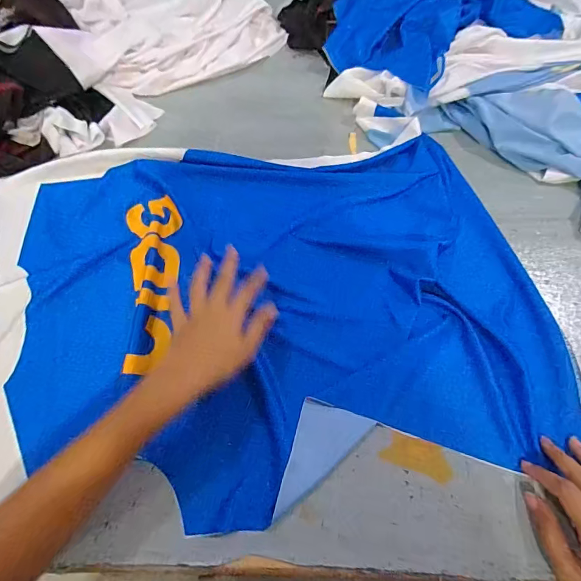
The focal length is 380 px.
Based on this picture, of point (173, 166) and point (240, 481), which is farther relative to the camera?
point (173, 166)

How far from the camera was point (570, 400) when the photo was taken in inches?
15.16

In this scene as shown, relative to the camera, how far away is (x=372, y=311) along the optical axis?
1.434 feet

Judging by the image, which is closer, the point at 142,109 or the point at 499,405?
the point at 499,405

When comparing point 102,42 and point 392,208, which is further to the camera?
point 102,42

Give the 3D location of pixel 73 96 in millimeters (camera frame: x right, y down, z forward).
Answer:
(-329, -295, 591)

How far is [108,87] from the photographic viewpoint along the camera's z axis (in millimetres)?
613

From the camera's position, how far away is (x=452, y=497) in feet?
1.16

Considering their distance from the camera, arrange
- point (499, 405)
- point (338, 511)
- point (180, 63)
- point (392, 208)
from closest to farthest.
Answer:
point (338, 511)
point (499, 405)
point (392, 208)
point (180, 63)

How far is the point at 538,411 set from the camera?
0.38 metres

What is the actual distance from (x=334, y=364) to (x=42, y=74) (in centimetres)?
59.6

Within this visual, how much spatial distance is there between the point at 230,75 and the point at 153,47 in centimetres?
13.0

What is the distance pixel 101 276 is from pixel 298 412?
287mm

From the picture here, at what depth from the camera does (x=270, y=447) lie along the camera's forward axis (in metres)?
0.38

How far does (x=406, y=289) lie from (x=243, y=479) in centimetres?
26.3

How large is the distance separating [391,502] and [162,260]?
14.22 inches

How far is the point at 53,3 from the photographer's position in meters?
0.65

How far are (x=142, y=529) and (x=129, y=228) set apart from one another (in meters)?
0.34

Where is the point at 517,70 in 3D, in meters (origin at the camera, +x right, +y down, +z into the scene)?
(0.346, -0.335, 0.572)

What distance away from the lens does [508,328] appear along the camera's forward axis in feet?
1.38

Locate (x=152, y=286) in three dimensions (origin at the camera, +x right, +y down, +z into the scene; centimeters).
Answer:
(-16.2, -0.5, 45.8)

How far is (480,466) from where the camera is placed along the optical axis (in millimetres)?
360

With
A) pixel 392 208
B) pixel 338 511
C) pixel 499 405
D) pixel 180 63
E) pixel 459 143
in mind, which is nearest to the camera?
pixel 338 511
